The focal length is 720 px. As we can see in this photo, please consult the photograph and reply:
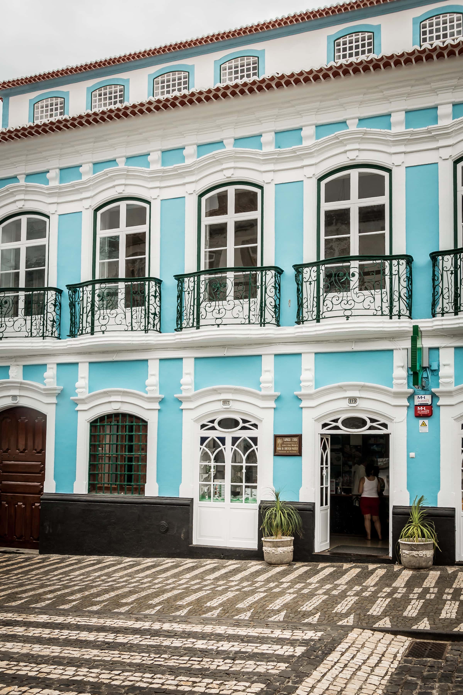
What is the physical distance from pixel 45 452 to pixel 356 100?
25.2 feet

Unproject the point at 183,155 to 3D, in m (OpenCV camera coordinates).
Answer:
(-0.79, -3.17, 11.83)

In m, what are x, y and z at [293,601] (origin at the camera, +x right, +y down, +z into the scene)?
(0.69, 2.81, 7.92)

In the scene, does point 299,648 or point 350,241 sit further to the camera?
point 350,241

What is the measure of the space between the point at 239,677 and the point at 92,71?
11881 mm

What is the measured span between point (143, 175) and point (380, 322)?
15.8 ft

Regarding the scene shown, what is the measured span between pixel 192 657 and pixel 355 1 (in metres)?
10.8

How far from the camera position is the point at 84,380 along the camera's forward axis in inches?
478

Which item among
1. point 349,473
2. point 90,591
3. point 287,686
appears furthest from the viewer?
point 349,473

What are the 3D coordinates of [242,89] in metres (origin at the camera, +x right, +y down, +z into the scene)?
(0.16, -3.93, 10.92)

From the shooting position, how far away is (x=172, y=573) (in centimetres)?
980

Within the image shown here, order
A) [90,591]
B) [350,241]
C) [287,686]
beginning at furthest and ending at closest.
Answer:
1. [350,241]
2. [90,591]
3. [287,686]

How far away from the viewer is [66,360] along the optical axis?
1229 cm

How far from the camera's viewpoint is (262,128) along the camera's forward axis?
444 inches

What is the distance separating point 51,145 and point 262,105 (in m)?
4.01

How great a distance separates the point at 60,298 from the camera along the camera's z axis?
1245 centimetres

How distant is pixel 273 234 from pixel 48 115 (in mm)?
6212

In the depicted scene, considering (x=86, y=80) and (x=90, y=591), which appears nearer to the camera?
(x=90, y=591)

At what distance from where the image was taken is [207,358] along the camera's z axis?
444 inches

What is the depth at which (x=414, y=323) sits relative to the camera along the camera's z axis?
9977mm

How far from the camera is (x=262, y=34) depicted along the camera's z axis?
12.6 metres

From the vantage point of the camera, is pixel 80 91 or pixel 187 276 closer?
pixel 187 276

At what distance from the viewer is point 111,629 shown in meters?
7.01
